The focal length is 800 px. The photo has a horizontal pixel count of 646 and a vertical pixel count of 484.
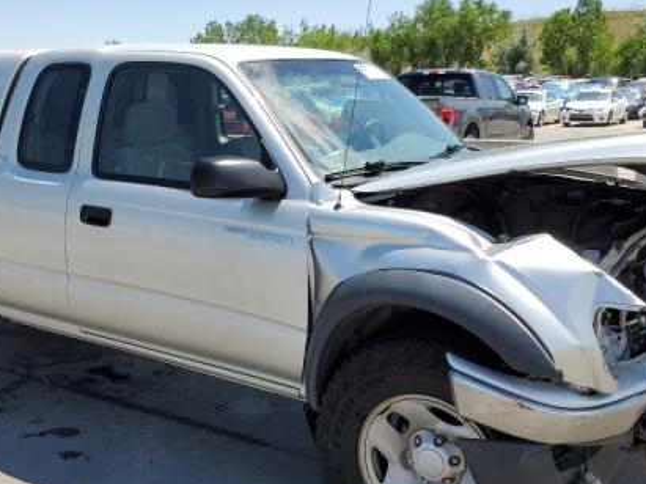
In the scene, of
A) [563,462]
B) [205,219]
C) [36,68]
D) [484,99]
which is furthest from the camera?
[484,99]

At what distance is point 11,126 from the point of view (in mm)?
4023

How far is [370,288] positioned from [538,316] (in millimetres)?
578

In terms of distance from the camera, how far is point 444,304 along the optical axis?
2642 millimetres

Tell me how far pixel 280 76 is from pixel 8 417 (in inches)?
94.8

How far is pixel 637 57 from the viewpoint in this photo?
80.7 m

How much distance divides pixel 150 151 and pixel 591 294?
6.65 feet

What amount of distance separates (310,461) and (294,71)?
1854 millimetres

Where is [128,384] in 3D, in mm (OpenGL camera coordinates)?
(-1181, -862, -4787)

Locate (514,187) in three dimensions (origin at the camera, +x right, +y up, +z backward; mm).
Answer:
(918, 262, -3914)

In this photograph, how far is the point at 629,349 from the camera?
120 inches

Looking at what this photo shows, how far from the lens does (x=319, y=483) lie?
3662 millimetres

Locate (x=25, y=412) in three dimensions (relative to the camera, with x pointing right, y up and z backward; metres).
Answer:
(-1.66, -0.95, -4.37)

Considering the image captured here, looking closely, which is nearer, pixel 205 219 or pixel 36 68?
pixel 205 219

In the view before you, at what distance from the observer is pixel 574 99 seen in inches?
1365

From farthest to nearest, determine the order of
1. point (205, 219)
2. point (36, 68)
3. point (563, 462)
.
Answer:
1. point (36, 68)
2. point (205, 219)
3. point (563, 462)

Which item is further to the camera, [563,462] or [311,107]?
[311,107]

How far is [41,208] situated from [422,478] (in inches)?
85.5

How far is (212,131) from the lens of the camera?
3.51m

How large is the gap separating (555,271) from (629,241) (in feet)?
2.72

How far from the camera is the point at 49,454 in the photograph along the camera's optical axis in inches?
152

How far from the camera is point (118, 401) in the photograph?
453 cm

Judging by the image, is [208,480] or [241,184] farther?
[208,480]
